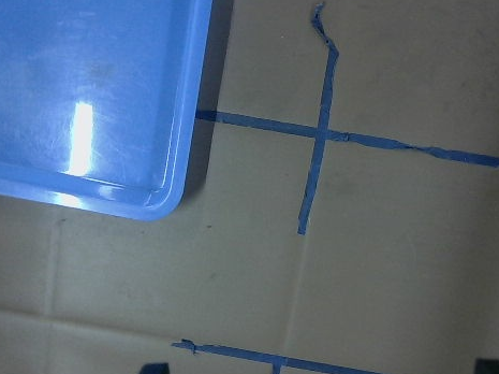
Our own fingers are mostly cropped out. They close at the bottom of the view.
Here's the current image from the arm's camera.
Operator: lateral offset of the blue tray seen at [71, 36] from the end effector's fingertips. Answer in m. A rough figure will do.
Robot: left 0.21 m
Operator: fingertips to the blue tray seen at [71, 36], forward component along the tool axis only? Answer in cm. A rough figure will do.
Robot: 33 cm
